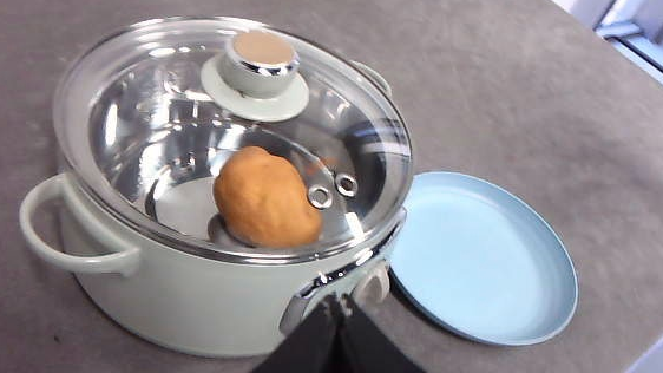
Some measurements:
**Question:** If this photo were printed on thin paper and viewed from the back against a light, which side would the lid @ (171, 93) be on, left or right?
**Answer:** right

**Question:** If you swept your eyes up from the bottom edge of the picture, which of the rounded knob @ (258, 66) or the orange-brown potato would you come to first?
**Answer:** the orange-brown potato

